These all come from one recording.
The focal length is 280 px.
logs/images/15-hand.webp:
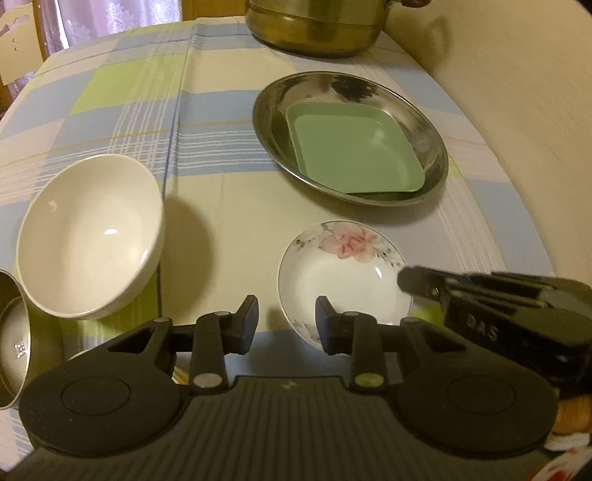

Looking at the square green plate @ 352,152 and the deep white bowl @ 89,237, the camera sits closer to the deep white bowl.
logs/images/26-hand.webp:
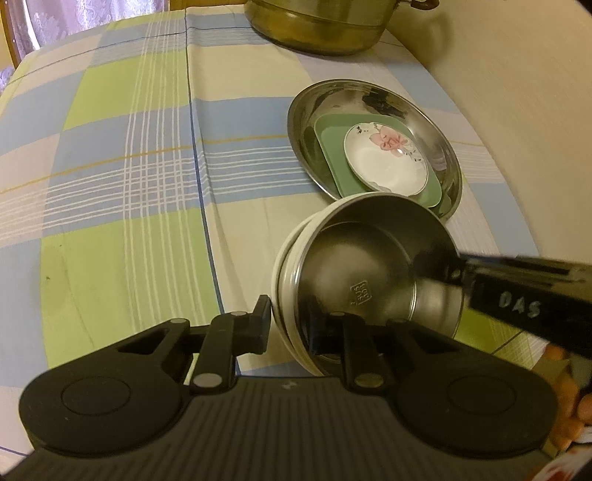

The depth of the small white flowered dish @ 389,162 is 30 centimeters.
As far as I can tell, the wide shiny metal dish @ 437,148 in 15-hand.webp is 26 centimeters from the camera.
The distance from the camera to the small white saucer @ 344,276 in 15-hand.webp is 19 centimeters.
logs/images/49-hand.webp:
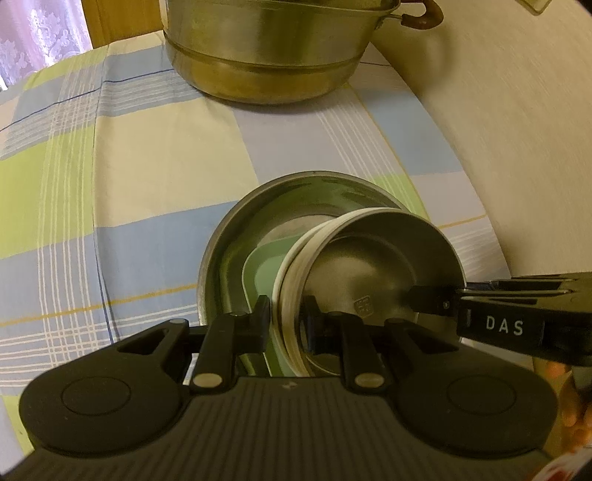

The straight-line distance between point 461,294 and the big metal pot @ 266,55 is 25 centimeters.
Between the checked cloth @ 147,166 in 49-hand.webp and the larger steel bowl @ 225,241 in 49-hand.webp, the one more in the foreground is the larger steel bowl.
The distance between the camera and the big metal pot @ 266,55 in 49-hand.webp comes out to 22 centimeters.
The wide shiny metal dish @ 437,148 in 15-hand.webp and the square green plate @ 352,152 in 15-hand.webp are 10 centimeters apart.
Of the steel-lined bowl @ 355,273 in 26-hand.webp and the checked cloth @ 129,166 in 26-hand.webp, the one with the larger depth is the checked cloth.
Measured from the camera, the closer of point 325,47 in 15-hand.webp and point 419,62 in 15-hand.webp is point 325,47 in 15-hand.webp.
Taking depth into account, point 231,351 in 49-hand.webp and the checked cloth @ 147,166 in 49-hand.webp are 24 centimeters apart.
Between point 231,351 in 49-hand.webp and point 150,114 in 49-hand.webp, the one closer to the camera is point 231,351 in 49-hand.webp.
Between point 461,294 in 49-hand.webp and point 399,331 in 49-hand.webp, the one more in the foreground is point 399,331 in 49-hand.webp.
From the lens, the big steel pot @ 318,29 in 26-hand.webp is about 33 centimeters away.
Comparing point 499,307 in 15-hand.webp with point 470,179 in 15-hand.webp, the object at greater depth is point 470,179 in 15-hand.webp.
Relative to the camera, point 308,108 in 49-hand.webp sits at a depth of 31 centimeters.
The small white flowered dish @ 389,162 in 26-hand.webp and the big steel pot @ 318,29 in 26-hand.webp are 24 centimeters apart.
